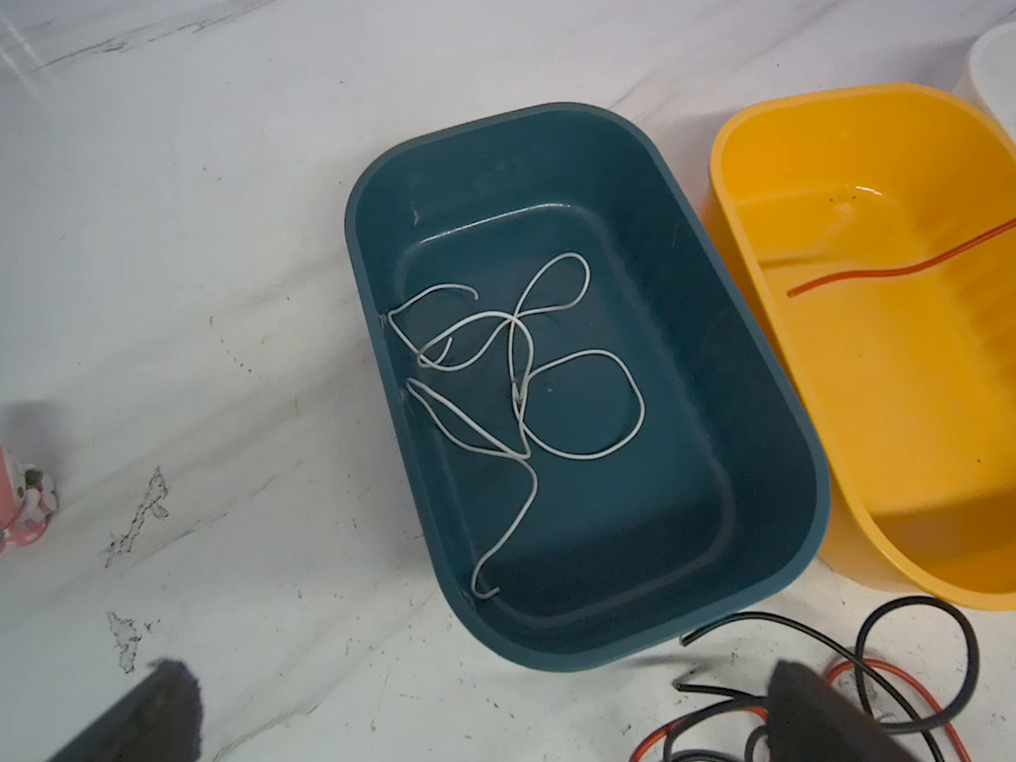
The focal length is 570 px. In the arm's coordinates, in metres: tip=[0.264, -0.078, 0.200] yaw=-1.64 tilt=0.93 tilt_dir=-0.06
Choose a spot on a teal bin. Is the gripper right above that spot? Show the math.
Teal bin: pixel (578, 650)
Going straight down, the gripper lands at: (485, 687)
Offset right in the image ≈ 0.033 m
Offset up in the image ≈ 0.012 m
Image right, in the arm's axes = (cos(yaw), sin(yaw)) = (cos(-1.64), sin(-1.64)) = (-0.069, -0.998)
Image up, in the arm's axes = (-sin(yaw), cos(yaw)) = (0.998, -0.069)
Move = offset right × image right + offset up × image up = 0.033 × (-0.069, -0.998) + 0.012 × (0.998, -0.069) = (0.010, -0.034) m
New position = tip + move = (0.264, -0.078) + (0.010, -0.034) = (0.274, -0.112) m
Distance to move = √(0.010² + (-0.034)²) = 0.035 m
Lined up (within 0.02 m)? 0.035 ≥ 0.02, so no
